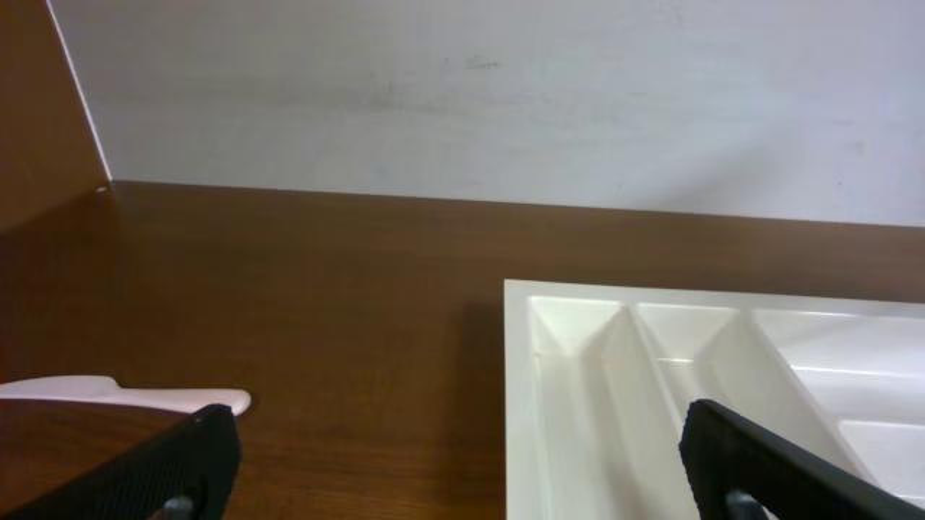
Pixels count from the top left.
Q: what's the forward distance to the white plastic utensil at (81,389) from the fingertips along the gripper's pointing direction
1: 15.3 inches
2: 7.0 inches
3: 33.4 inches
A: 2: 7.0 inches
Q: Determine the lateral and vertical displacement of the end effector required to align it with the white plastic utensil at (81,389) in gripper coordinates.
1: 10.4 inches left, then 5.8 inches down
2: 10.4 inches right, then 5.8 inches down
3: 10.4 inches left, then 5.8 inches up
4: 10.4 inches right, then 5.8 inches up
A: 1: 10.4 inches left, then 5.8 inches down
